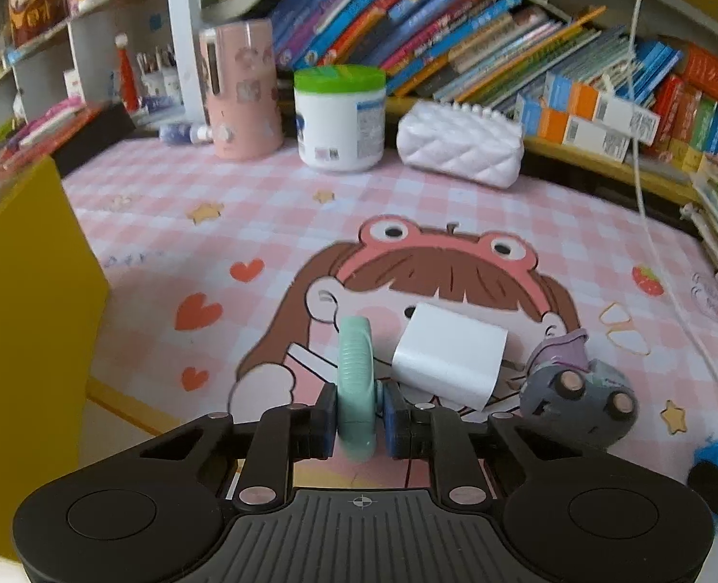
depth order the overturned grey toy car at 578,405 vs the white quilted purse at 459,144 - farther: The white quilted purse
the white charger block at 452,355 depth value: 16.1 cm
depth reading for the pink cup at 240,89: 31.7 cm
